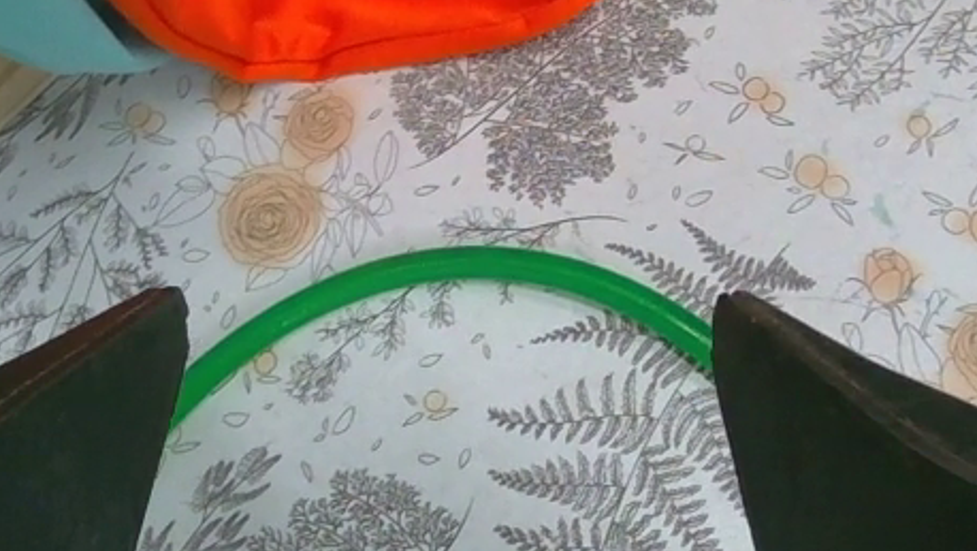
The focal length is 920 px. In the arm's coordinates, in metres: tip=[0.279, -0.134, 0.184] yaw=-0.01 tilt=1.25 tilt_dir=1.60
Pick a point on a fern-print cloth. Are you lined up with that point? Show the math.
Fern-print cloth: at (952, 105)
Going straight down, the gripper lands at: (516, 435)
Offset right in the image ≈ 0.160 m
Offset up in the image ≈ 0.115 m
Image right, in the arm's axes = (cos(yaw), sin(yaw)) = (cos(-0.01), sin(-0.01)) = (1.000, -0.010)
Image up, in the arm's axes = (-sin(yaw), cos(yaw)) = (0.010, 1.000)
Move = offset right × image right + offset up × image up = 0.160 × (1.000, -0.010) + 0.115 × (0.010, 1.000) = (0.161, 0.113) m
Goal = tip + move = (0.279, -0.134) + (0.161, 0.113) = (0.440, -0.021) m
Length of the move = √(0.161² + 0.113²) = 0.197 m
Lined up (within 0.02 m)? 0.197 ≥ 0.02, so no
